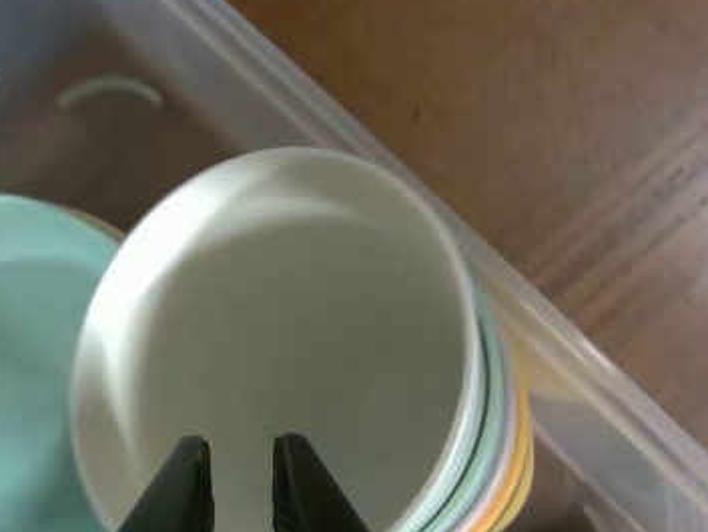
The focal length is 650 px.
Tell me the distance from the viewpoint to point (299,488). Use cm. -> 7.6 cm
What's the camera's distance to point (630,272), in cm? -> 25.7 cm
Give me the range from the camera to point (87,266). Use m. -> 0.201 m
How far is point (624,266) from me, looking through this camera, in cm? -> 25.6 cm
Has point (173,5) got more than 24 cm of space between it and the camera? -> no
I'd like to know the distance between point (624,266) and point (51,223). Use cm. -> 20.1 cm
